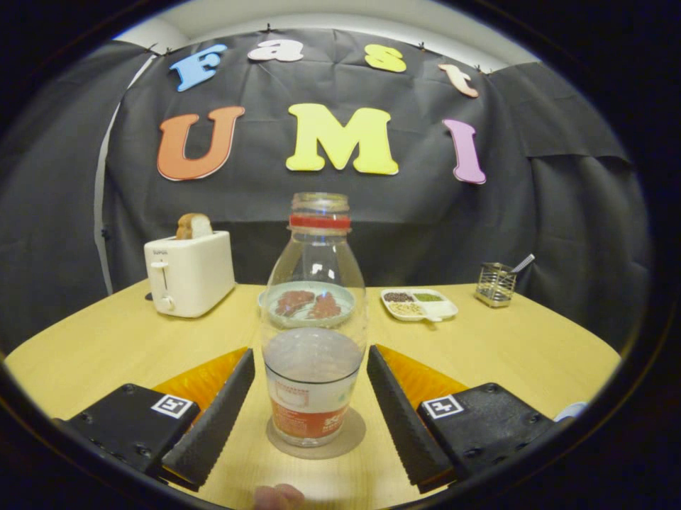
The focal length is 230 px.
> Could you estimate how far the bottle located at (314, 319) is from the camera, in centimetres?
Around 10.7 cm
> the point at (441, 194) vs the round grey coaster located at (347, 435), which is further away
The point at (441, 194)
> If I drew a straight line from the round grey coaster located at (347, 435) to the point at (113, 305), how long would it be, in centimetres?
Around 57.9 cm
